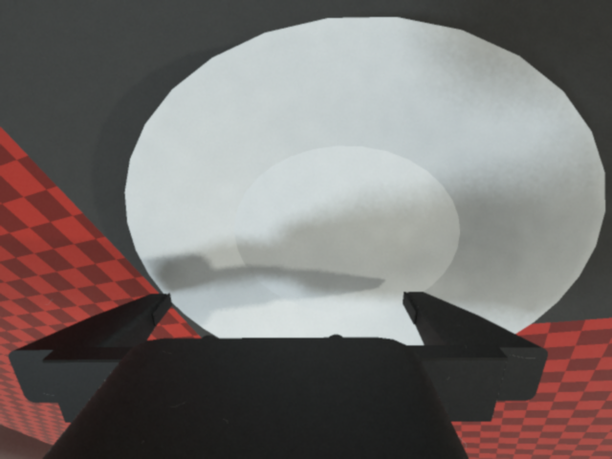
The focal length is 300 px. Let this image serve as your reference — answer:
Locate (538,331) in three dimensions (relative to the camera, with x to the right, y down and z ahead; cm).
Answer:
(12.7, 5.6, 16.3)

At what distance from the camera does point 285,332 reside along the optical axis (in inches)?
6.58

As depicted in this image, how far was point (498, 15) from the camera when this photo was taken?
0.079 metres

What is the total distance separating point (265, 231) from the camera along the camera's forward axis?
5.16 inches

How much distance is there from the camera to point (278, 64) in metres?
0.076

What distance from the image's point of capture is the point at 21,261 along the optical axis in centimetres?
17.1

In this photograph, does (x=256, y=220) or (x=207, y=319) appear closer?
(x=256, y=220)

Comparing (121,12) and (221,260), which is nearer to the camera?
(121,12)

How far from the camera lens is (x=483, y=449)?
0.289 m

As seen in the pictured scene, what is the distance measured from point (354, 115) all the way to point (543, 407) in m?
0.265

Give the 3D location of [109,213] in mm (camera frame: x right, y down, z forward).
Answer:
(-92, -7, 139)

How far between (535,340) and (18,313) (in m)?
0.335

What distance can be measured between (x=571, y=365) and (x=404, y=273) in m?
0.138

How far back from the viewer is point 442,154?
0.316ft

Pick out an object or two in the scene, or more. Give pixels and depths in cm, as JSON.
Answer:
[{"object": "plate", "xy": [363, 183], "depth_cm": 11.0}]

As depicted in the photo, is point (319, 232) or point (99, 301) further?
point (99, 301)

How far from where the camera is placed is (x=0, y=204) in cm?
14.3

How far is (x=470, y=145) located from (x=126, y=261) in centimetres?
16.9
